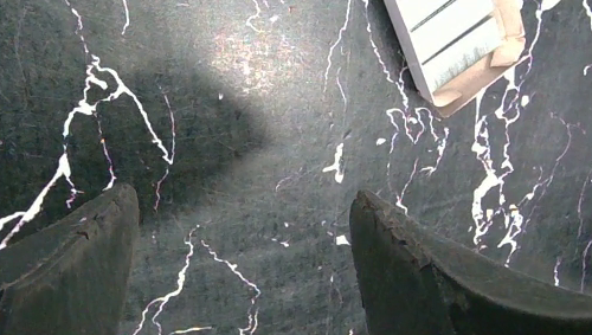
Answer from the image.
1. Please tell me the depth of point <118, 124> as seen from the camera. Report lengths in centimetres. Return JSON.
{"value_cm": 15.0}
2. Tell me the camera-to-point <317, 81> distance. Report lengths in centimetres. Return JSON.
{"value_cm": 17.5}
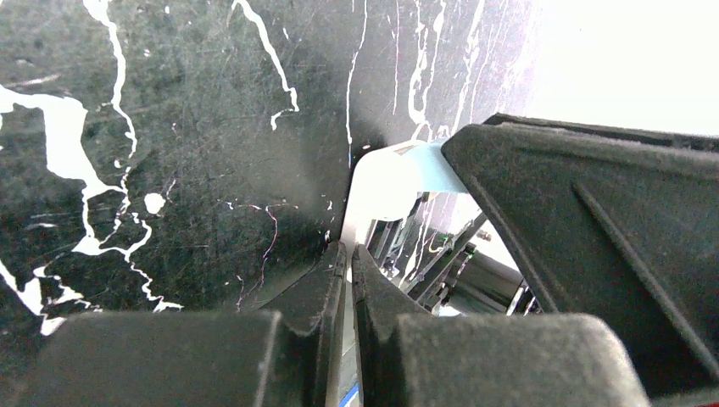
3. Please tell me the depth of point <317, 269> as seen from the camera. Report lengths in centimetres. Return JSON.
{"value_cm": 11.1}
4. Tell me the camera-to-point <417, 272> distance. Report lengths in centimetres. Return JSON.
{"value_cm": 27.4}
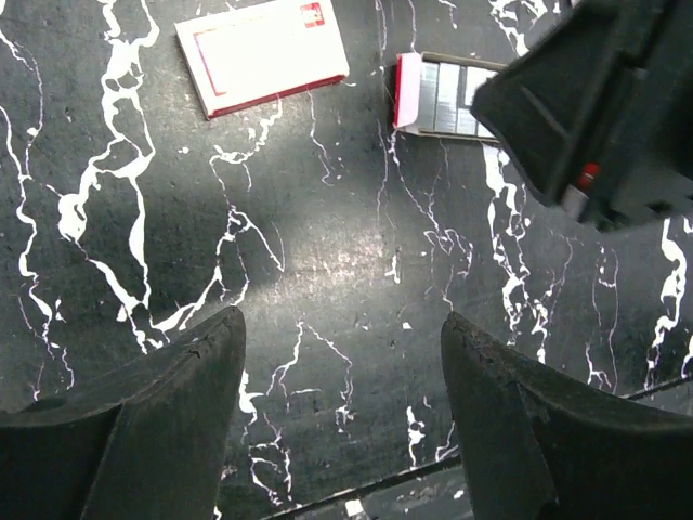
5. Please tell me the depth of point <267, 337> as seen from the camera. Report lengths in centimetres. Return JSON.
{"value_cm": 24.8}
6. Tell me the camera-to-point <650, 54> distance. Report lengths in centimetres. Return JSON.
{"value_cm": 12.2}
